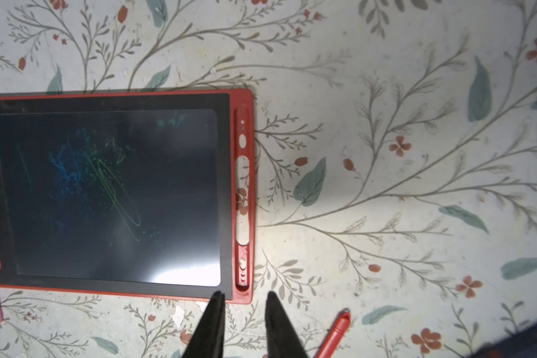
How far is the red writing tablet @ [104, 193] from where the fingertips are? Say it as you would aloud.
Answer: Thirteen centimetres.
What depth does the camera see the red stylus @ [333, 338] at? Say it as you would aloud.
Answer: Sixteen centimetres.
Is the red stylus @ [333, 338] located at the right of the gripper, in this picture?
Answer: Yes.
